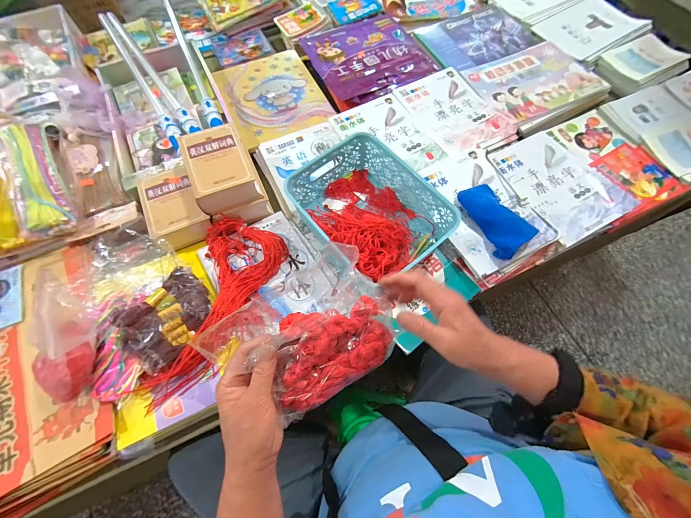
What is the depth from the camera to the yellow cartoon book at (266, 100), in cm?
76.2
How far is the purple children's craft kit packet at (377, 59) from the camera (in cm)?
79.9
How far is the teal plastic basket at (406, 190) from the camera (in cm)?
54.9
